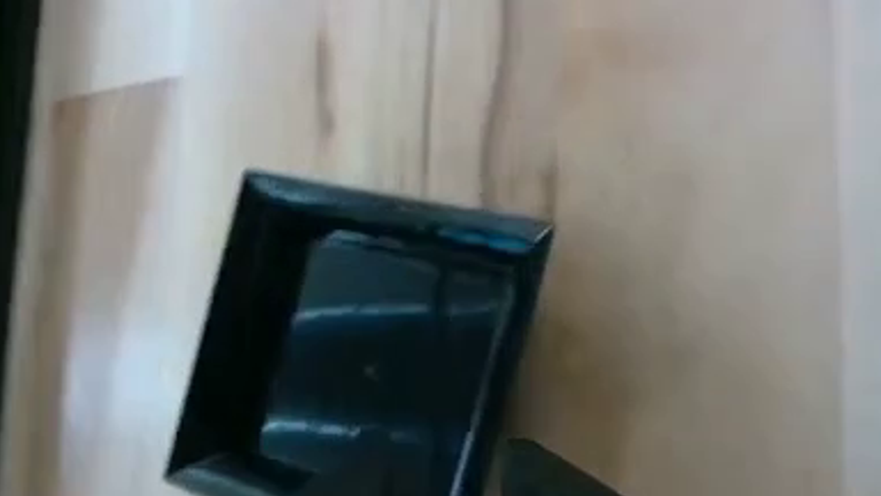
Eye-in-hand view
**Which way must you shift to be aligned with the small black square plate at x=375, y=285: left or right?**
Confirmed: left.

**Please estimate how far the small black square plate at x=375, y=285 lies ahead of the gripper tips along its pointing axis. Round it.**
That'd be 0.03 metres.

